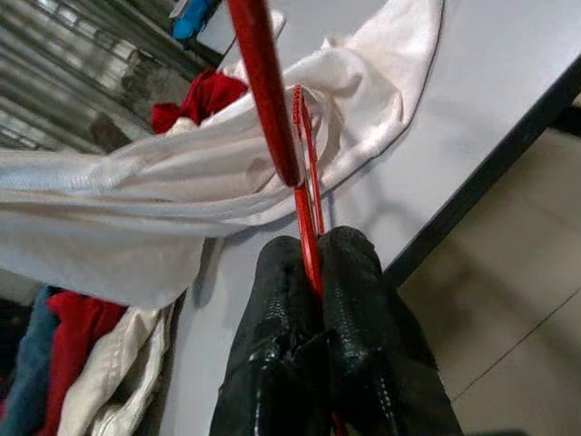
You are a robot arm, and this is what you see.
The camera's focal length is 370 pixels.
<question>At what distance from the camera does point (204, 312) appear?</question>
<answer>roughly 31.4 cm</answer>
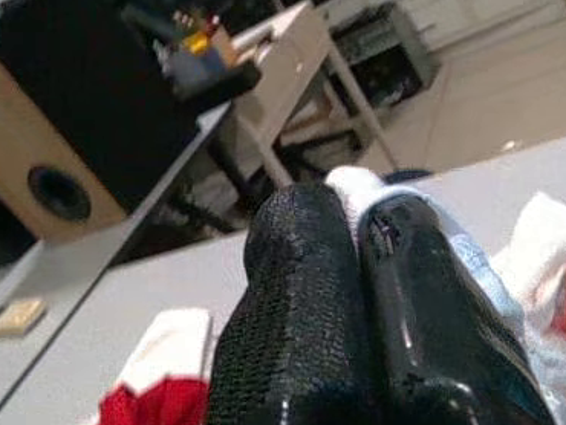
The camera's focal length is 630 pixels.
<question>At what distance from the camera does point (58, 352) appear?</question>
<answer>roughly 73.2 cm</answer>
